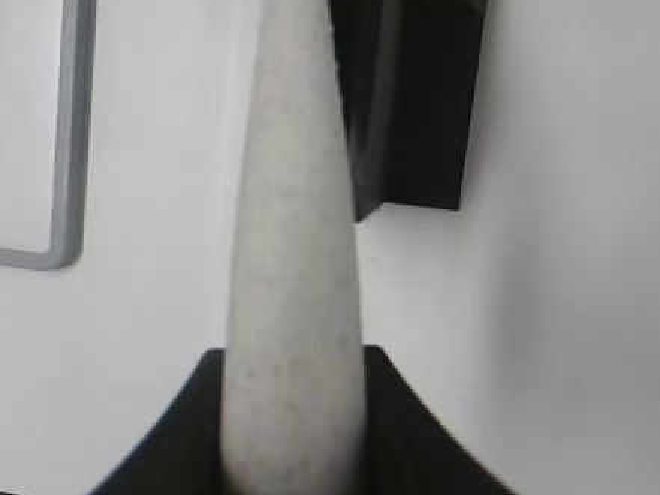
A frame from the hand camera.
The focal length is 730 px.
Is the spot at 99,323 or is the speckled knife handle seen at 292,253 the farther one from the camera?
the spot at 99,323
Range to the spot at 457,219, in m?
0.305 metres
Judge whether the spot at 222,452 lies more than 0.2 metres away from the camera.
no
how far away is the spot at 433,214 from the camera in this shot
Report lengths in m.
0.306 metres
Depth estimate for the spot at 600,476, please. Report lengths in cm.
31.3 centimetres
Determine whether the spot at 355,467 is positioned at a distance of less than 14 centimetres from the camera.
yes
